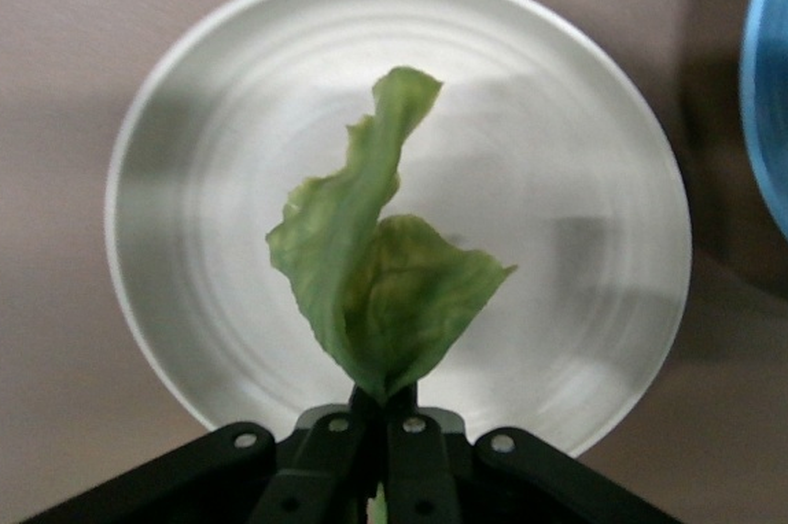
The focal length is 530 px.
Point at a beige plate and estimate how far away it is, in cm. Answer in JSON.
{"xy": [585, 224], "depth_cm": 18.8}
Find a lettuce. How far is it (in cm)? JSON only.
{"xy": [371, 262], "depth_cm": 12.8}
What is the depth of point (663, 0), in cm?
16.8
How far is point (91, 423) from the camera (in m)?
0.25
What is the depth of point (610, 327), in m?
0.19
